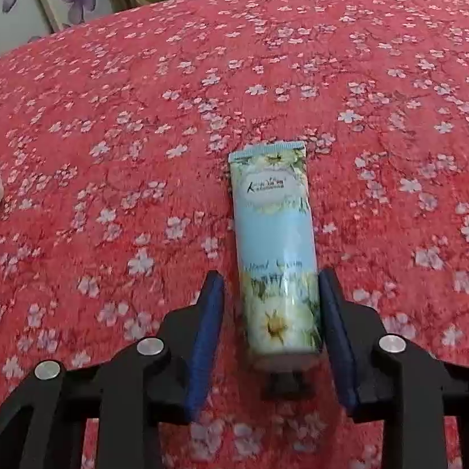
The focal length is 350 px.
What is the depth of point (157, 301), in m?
0.129
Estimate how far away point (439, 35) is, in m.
0.239
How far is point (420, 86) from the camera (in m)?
0.198
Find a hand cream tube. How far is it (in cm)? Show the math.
Pixel: (276, 244)
Edge pixels: (237, 262), (315, 254)
Apparent span = √((315 − 237)² + (262 − 254)²) = 78 px
Actual span ≈ 2.6 cm
Depth = focal length × actual span / apparent span = 350 × 2.6 / 78 = 11.7 cm
